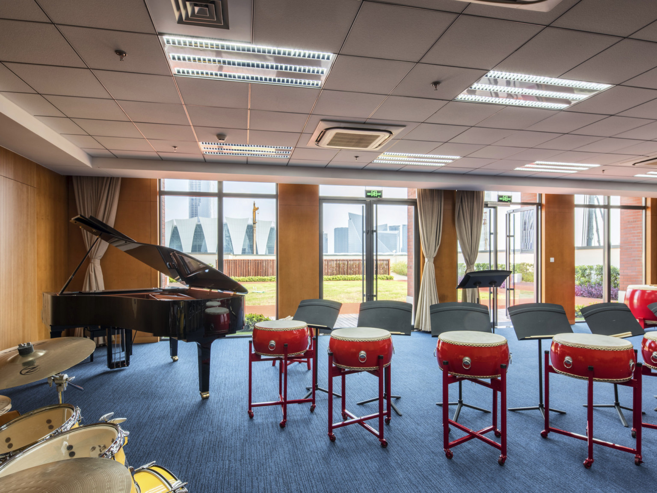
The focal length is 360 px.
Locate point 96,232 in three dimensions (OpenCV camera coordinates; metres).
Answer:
(-2.44, -0.15, 3.77)

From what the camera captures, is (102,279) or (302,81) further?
(102,279)

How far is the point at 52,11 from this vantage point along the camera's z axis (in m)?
1.98

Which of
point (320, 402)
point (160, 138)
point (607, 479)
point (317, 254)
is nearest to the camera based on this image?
point (607, 479)

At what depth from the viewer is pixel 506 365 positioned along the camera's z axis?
2.42 meters

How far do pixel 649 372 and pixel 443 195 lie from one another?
470 centimetres

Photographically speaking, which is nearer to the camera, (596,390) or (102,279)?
(596,390)

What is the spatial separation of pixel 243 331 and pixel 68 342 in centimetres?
436

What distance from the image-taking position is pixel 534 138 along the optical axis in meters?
4.14

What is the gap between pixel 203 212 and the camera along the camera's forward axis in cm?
625

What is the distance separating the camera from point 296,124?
3715 mm

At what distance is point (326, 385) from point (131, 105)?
3320mm

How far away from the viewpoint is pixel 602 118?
3.57 m

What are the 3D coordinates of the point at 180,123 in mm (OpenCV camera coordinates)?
(-1507, -1246, 3641)

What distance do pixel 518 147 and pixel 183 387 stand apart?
15.9ft

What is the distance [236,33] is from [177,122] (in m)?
1.68

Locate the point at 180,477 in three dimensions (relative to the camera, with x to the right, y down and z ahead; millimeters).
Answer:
(-927, 1448, 2246)

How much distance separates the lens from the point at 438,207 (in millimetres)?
6836

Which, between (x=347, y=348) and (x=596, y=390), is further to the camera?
(x=596, y=390)

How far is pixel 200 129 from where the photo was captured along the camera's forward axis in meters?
3.81

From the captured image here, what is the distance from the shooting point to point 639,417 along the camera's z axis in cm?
234

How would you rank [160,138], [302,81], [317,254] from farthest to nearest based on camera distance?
[317,254] > [160,138] > [302,81]

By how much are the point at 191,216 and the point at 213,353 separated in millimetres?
2424
